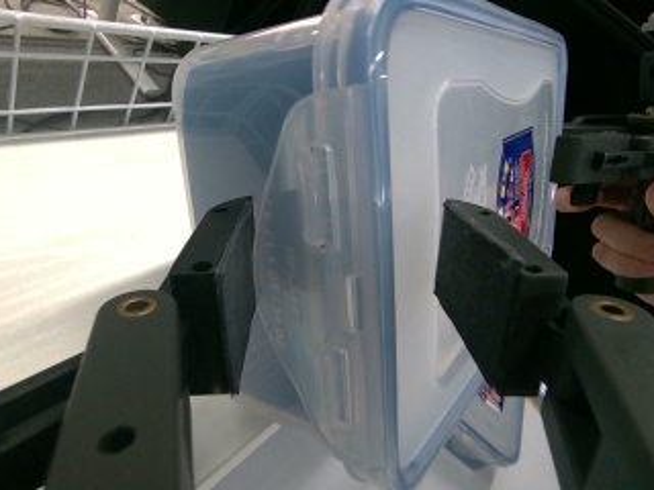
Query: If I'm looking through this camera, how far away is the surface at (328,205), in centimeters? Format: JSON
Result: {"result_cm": 11.6}
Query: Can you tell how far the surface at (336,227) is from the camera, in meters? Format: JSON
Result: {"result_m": 0.117}
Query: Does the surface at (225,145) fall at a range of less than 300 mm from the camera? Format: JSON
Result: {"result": true}
